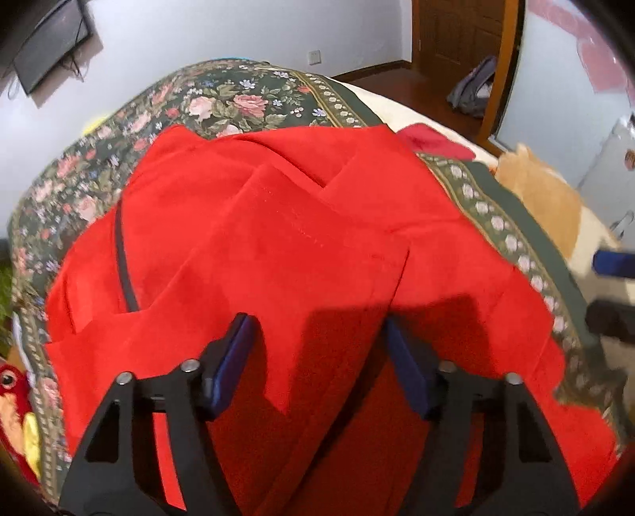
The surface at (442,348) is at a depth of 9.9 cm.
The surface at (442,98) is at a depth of 116.1 cm.
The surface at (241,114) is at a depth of 27.5 cm.
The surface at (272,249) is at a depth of 12.8 cm.
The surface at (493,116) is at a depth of 69.6 cm.
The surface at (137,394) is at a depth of 5.3 cm.
